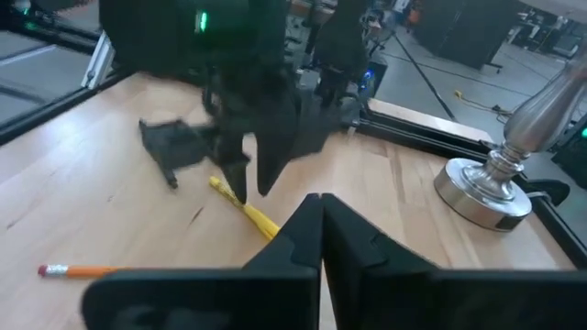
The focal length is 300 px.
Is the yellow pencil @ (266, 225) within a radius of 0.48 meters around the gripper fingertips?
Yes

